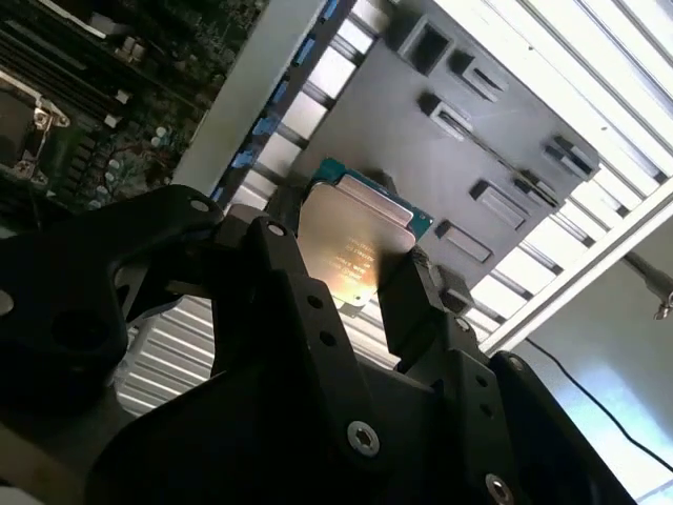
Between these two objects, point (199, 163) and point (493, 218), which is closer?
point (199, 163)

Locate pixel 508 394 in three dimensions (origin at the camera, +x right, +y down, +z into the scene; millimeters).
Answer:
(44, 36, 105)

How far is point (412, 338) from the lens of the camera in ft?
0.419

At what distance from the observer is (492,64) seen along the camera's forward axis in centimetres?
30.4

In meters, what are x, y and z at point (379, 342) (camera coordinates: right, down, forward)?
(0.049, 0.102, 0.467)

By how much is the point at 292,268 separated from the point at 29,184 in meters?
0.342

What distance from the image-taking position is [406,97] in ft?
1.072

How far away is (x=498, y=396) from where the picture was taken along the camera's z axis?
9.0 cm

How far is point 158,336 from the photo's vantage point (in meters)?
0.450

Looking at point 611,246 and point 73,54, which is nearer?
point 73,54

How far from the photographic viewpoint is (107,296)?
69 mm

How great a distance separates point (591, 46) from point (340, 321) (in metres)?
0.354

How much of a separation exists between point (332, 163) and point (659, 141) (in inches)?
14.50

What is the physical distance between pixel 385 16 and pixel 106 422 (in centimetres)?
32.0

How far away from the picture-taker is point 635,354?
5.451ft

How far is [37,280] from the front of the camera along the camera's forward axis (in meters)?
0.065

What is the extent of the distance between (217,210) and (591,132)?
362 mm

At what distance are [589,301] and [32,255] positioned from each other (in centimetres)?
175.5

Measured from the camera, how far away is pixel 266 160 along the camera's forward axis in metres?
0.355

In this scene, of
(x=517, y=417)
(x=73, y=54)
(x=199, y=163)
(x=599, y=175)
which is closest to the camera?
(x=517, y=417)

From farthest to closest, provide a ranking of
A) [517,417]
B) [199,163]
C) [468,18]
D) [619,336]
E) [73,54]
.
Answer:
[619,336]
[468,18]
[73,54]
[199,163]
[517,417]

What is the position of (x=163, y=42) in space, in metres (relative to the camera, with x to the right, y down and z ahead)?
(-0.120, -0.145, 0.286)

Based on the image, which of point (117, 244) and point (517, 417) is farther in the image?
point (517, 417)
